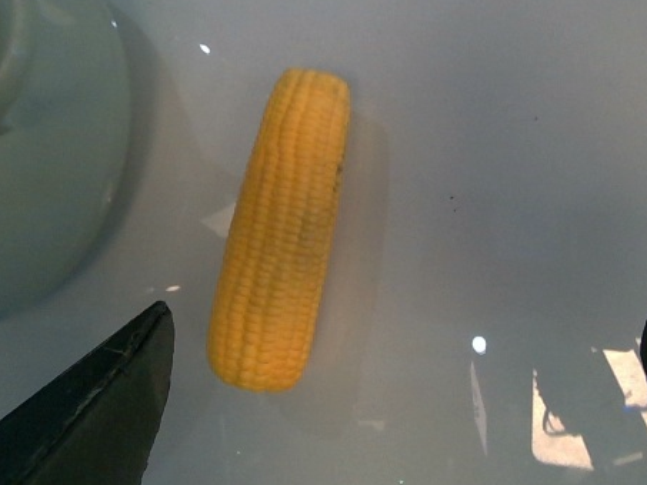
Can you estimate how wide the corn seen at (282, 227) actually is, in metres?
0.048 metres
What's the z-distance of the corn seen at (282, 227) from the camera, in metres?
0.254 metres
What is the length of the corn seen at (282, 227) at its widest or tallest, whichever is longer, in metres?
0.149 metres
